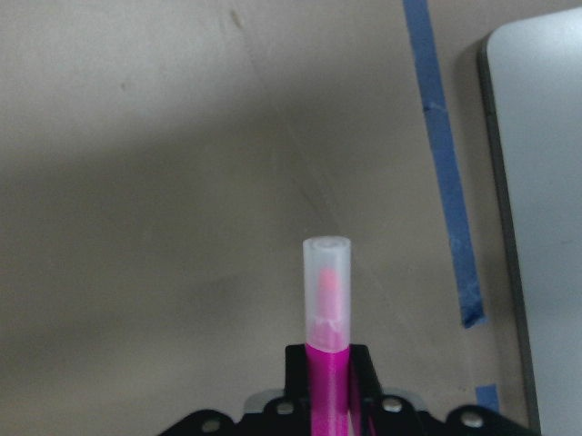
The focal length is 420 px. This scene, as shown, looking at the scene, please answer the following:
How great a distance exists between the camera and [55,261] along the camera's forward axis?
0.623 ft

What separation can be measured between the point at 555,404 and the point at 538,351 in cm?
2.9

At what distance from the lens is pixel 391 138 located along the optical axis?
0.602ft

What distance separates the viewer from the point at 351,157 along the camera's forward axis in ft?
0.605

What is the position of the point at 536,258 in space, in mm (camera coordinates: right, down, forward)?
(107, 17, 185)

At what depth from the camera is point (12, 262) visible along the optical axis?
0.623 feet

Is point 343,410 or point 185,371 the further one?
point 185,371

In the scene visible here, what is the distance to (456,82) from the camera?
180 mm

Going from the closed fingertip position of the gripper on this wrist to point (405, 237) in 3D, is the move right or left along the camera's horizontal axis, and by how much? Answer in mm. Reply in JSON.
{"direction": "right", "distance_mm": 38}

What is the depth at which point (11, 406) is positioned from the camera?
201mm

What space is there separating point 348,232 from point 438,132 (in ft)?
0.193

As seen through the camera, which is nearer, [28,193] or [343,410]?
[343,410]

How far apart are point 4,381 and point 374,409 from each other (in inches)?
7.21

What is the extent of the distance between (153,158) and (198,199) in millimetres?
26

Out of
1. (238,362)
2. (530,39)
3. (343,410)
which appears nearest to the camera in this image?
(343,410)

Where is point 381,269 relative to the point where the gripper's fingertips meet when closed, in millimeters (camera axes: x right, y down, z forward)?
(28, -35, 32)

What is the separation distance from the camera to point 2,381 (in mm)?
199

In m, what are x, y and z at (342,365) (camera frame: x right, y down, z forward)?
(0.016, 0.048, 0.140)

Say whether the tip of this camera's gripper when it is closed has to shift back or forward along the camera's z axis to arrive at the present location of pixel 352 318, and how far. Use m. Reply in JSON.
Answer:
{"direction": "forward", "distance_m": 0.036}

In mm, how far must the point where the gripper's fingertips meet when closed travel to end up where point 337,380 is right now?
29

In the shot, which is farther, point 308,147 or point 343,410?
point 308,147

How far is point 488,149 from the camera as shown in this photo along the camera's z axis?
185mm

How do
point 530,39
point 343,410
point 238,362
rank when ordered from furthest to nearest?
point 238,362 → point 530,39 → point 343,410

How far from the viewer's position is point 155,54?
0.177 meters

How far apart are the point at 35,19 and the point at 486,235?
0.215m

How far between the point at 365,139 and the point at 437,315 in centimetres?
8.8

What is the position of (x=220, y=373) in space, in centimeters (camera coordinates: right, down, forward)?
(-3.4, 7.3, 19.9)
